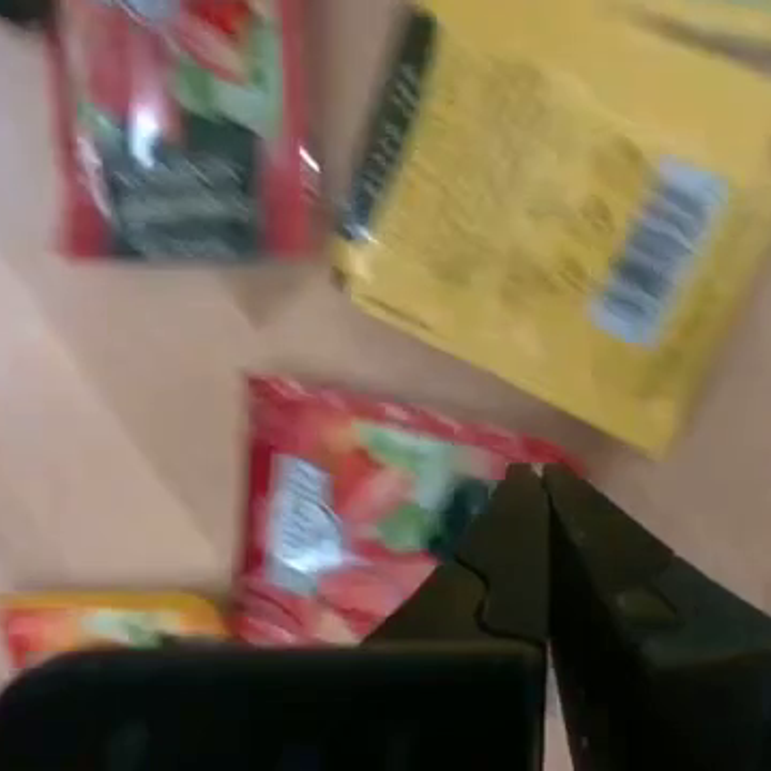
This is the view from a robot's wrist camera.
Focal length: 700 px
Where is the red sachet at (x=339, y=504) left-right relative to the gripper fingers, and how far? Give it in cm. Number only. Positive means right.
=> -4.2
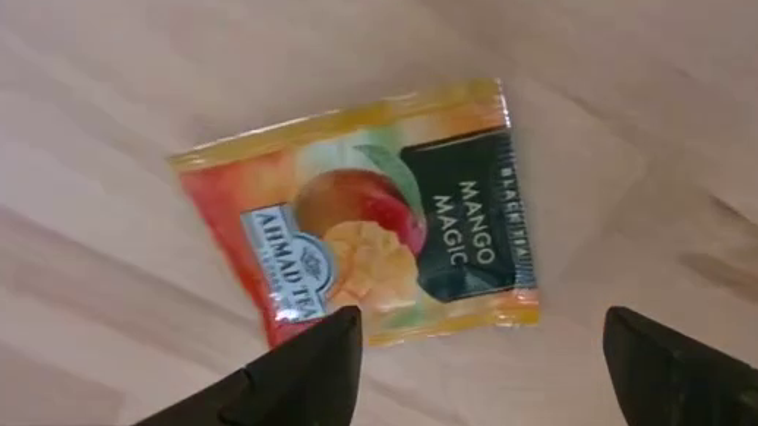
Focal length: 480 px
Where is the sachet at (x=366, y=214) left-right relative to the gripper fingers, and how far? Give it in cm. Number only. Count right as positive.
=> -3.0
